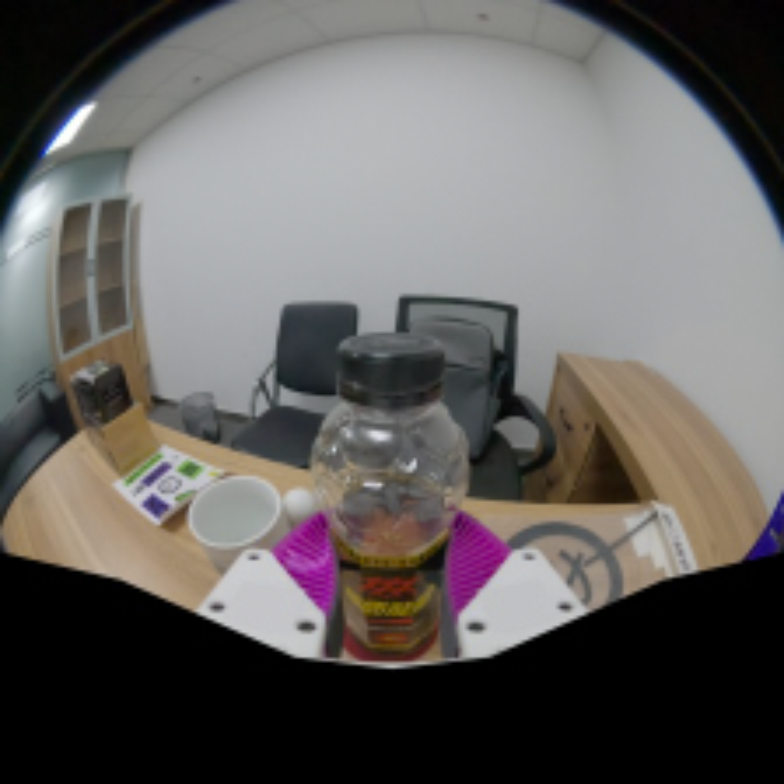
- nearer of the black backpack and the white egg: white egg
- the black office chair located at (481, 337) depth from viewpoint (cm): 89
